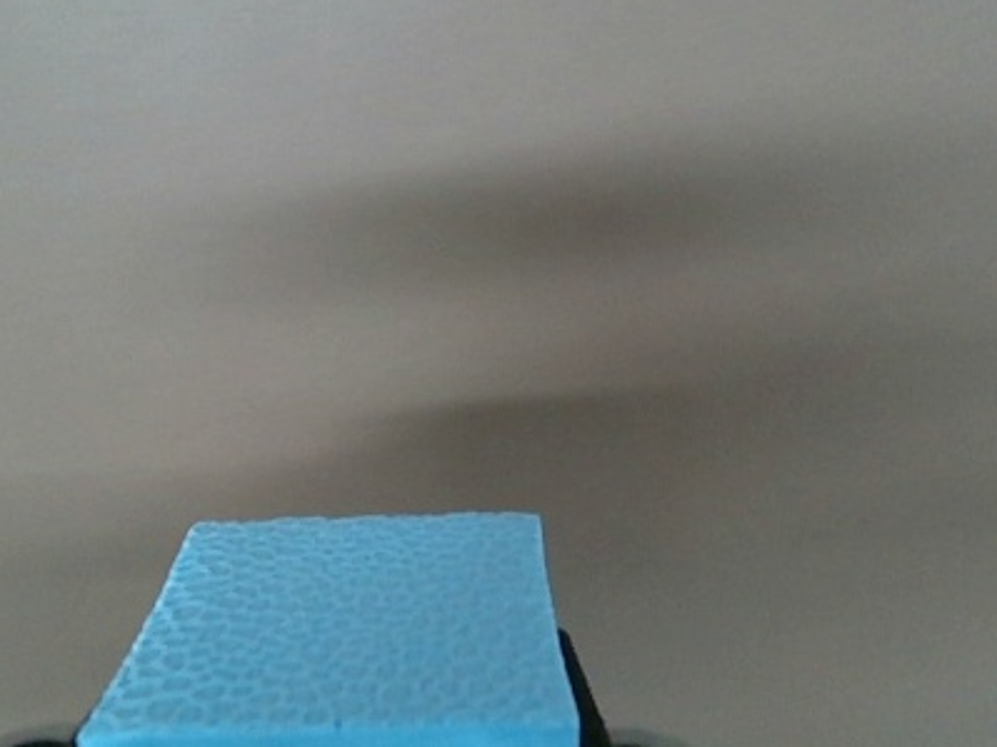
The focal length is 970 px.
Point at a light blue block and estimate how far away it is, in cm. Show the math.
Pixel: (338, 710)
Edges: (98, 705), (573, 705)
Apparent span = 573 - 98 = 475 px
Actual span: about 5.8 cm
Depth = focal length * actual span / apparent span = 970 * 5.8 / 475 = 11.8 cm
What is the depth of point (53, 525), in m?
0.29
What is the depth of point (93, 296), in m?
0.27
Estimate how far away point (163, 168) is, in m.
0.26
